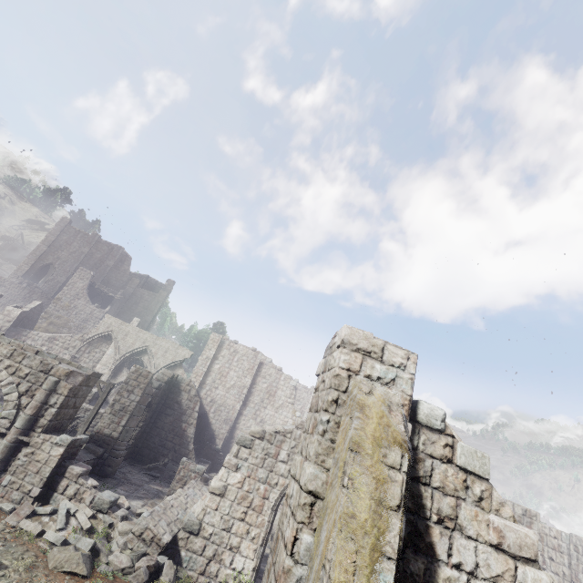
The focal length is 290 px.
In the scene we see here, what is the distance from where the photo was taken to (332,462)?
4.16 meters

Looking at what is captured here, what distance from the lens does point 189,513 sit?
37.5 ft

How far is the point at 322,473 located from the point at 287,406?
29.6 m

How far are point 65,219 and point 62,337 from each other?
29.8 metres

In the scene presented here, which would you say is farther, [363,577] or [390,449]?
[390,449]

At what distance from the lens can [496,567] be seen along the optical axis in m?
4.15

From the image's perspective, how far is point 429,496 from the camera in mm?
4375

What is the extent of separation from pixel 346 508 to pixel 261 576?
497 inches

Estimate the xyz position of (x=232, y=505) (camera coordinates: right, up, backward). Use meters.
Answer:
(-2.31, -8.41, -11.48)

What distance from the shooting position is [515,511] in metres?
12.3

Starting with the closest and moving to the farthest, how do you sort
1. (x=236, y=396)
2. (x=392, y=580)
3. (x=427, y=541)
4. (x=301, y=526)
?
(x=392, y=580) < (x=301, y=526) < (x=427, y=541) < (x=236, y=396)

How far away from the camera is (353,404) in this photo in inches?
169

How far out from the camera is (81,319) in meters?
39.2

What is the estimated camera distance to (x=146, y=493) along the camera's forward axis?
49.8ft

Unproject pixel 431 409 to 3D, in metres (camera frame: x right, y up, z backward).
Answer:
(2.33, -1.96, -4.85)

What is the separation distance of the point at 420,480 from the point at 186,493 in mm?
12883

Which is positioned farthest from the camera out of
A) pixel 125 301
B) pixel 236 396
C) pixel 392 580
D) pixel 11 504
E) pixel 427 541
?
pixel 125 301

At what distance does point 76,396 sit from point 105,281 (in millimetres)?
43626

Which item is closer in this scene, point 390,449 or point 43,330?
point 390,449

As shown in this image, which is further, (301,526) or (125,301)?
(125,301)

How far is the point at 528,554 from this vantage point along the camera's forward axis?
4223 millimetres

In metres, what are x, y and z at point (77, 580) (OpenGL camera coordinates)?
(-6.08, -8.23, -8.30)

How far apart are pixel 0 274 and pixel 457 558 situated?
81.0 metres
